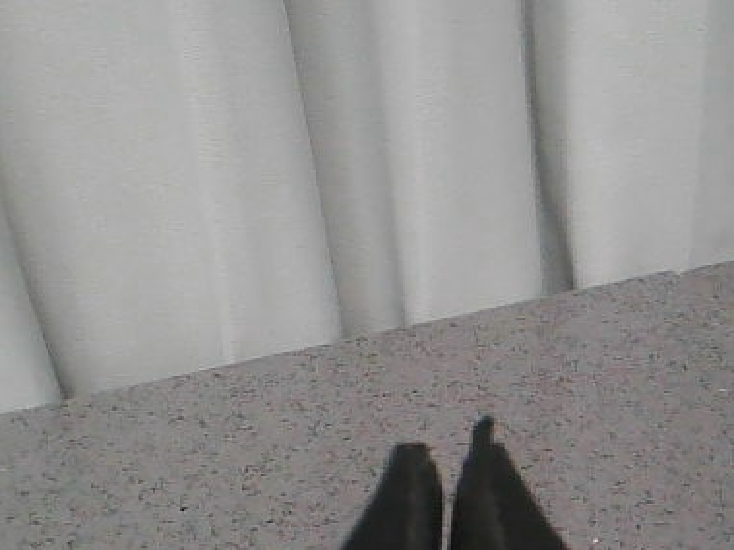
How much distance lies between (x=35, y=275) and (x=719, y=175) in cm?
40.8

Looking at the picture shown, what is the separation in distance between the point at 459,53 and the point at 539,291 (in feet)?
0.57

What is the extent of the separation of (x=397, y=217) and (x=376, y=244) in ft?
0.08

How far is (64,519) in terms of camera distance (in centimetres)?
45.9

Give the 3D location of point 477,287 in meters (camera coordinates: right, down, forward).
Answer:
(0.069, 0.008, 0.590)

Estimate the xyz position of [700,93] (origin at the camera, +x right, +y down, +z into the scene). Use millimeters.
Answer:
(196, -107, 547)

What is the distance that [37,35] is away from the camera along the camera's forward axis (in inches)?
19.10

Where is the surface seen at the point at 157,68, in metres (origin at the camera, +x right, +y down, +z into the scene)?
(-0.104, -0.103, 0.486)

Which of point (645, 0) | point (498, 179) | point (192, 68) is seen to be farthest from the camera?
point (498, 179)

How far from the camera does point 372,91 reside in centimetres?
52.7

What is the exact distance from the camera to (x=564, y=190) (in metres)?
0.59

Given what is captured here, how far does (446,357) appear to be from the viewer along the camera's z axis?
54.7 cm

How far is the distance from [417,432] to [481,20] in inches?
8.86

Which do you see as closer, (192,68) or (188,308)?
(192,68)

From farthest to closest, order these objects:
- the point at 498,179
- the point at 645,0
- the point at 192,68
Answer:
1. the point at 498,179
2. the point at 645,0
3. the point at 192,68

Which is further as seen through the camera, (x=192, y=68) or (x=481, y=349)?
(x=481, y=349)

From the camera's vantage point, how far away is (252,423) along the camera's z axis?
0.51 metres

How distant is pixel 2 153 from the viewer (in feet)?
1.67

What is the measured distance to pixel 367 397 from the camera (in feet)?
1.71

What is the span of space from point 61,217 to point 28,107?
6.2 centimetres

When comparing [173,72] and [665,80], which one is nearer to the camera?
[173,72]

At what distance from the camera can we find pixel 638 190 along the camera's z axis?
0.58 meters

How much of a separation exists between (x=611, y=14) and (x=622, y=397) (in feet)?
0.70
